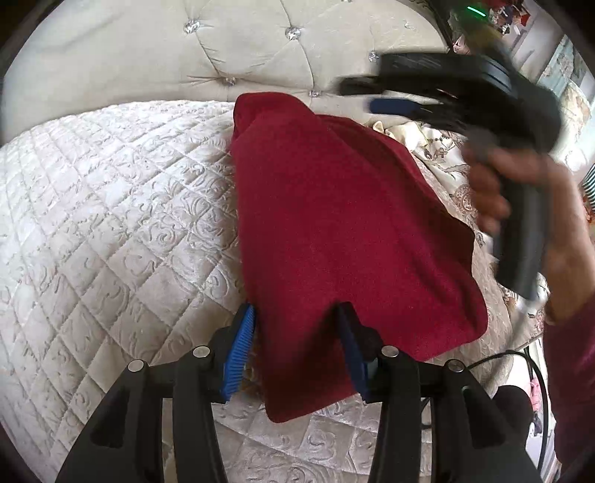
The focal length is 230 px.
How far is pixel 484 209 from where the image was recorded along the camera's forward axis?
0.117 meters

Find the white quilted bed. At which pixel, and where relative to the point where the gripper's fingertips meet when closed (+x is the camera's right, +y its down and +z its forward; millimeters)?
(111, 223), offset (-145, -55, 4)

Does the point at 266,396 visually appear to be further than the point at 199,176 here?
No

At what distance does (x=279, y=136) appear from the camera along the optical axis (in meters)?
0.164

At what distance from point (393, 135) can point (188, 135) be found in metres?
0.442

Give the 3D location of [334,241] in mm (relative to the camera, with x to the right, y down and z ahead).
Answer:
(22, -5, 136)

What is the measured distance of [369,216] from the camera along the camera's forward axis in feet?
0.488

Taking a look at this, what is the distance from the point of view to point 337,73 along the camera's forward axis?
1.019 feet

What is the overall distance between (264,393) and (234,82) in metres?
0.404

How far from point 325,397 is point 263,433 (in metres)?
0.047

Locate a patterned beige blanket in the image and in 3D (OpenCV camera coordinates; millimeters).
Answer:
(457, 178), at (393, -174, 444)

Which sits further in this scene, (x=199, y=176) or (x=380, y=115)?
(x=380, y=115)

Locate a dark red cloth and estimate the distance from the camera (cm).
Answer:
(342, 223), 14.2 cm

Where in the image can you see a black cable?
(536, 371)

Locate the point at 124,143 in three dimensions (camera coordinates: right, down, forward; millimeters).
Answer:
(-193, -117, 178)

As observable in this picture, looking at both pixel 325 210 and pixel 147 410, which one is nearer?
pixel 147 410

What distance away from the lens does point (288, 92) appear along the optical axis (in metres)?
0.328

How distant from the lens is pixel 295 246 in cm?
13.2

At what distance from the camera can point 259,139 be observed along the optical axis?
16.7cm

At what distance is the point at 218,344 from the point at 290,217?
0.285ft

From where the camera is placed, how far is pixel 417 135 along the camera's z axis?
0.447 m
